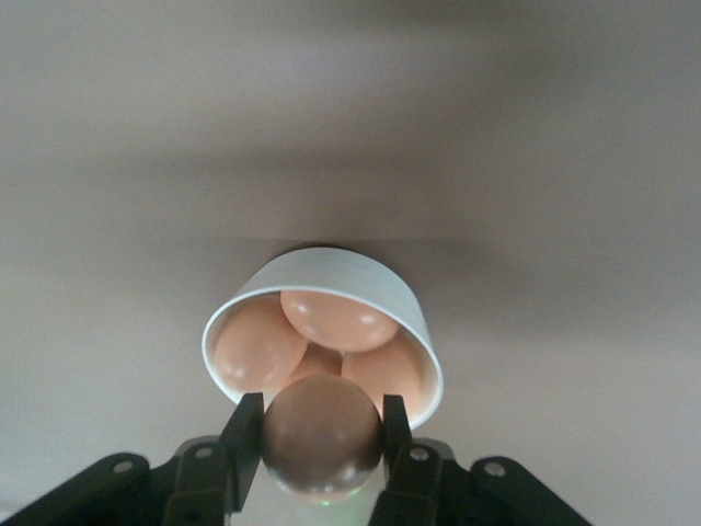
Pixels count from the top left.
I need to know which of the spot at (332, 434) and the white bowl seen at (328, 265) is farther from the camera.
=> the white bowl seen at (328, 265)
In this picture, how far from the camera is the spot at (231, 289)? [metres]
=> 0.245 m
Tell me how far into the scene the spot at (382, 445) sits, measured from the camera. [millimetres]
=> 144 mm
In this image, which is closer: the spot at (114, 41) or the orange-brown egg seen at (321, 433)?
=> the orange-brown egg seen at (321, 433)
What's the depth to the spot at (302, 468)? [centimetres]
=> 13.3 cm
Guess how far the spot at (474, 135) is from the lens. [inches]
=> 6.7 in
